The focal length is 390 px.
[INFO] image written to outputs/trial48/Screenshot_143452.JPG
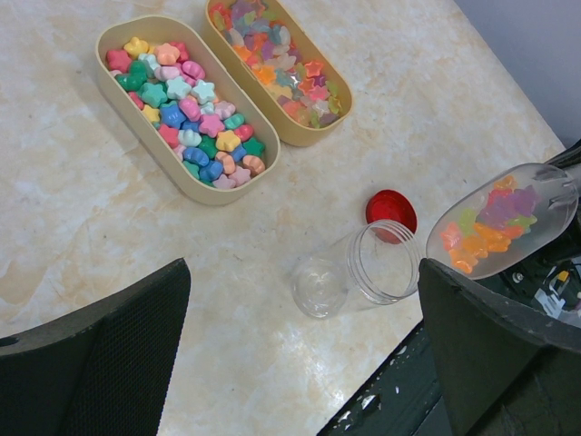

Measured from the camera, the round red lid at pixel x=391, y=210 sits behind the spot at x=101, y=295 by 5.6 inches.
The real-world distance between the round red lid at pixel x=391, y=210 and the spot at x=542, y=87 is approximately 19.7 inches.
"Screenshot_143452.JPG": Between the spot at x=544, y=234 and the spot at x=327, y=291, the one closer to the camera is the spot at x=544, y=234.
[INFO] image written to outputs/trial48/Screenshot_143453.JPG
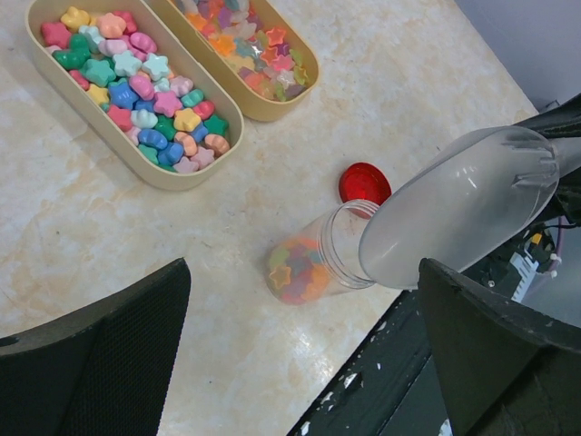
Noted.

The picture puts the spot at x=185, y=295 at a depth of 5.7 inches.
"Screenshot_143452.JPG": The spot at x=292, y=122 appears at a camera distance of 15.7 inches.
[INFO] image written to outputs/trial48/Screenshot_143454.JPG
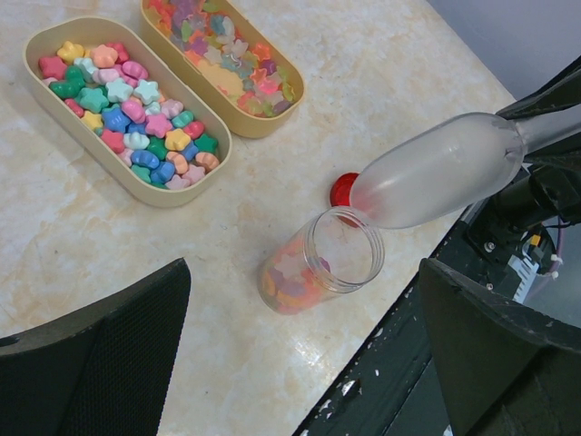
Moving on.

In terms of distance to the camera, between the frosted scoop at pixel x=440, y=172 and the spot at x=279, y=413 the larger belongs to the spot at x=279, y=413.
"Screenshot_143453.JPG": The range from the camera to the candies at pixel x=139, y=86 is 13.1 inches.
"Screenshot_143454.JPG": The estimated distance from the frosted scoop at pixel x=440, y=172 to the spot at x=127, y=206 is 10.4 inches.
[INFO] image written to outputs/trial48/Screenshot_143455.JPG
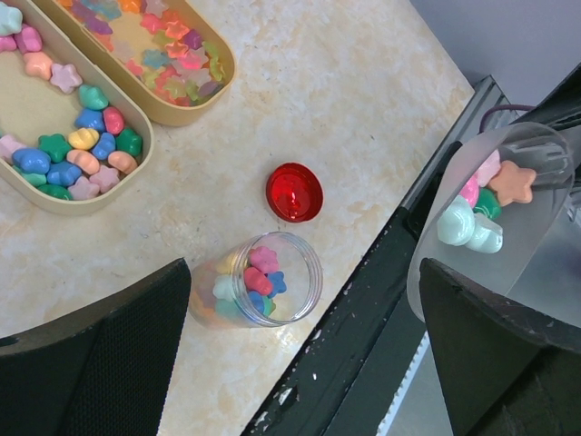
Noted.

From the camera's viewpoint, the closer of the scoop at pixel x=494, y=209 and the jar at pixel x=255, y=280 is the scoop.
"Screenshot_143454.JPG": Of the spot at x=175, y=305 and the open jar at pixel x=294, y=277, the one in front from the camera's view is the spot at x=175, y=305.
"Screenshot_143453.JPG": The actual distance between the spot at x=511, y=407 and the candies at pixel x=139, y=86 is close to 13.4 inches.
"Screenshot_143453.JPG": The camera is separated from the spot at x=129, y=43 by 14.2 inches.
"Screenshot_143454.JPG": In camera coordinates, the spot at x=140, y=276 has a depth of 13.3 inches.
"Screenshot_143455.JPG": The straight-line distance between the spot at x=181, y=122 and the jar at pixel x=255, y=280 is 6.7 inches.
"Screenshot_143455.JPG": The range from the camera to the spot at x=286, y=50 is 18.7 inches.
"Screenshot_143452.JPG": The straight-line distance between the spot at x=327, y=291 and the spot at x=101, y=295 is 7.2 inches.
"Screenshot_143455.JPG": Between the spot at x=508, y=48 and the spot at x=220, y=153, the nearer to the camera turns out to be the spot at x=220, y=153.
